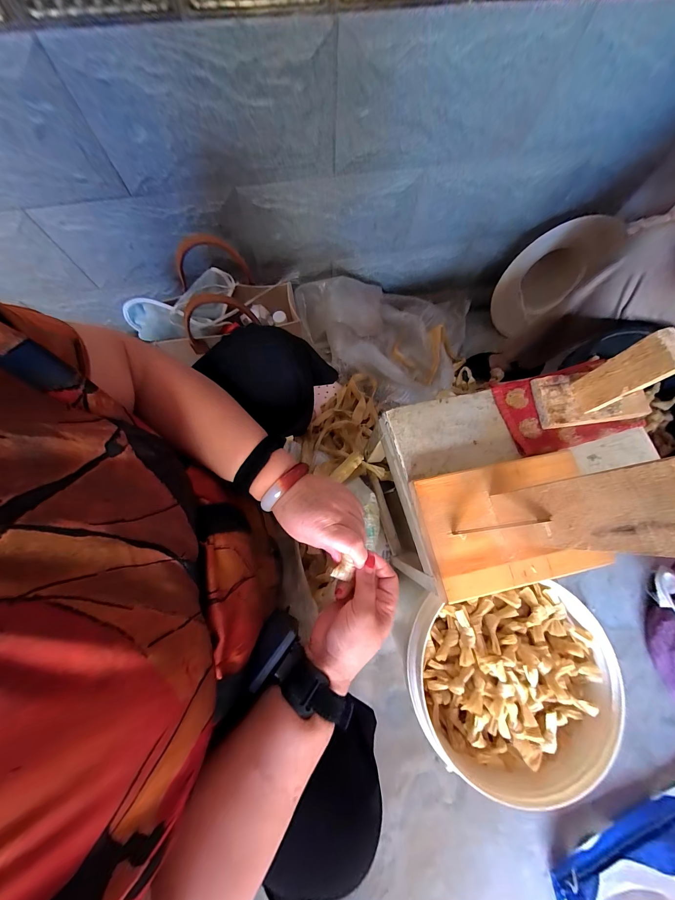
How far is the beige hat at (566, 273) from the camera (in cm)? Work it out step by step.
Opposite edges: (493, 326), (622, 220)
Physical size ~ 50.0 cm
Size in pixels = sqrt((622 - 493)**2 + (326 - 220)**2) = 167 px
Focal length ~ 290 px
Distance from the camera = focal length * physical size / size in pixels = 290 * 50.0 / 167 = 86.8 cm
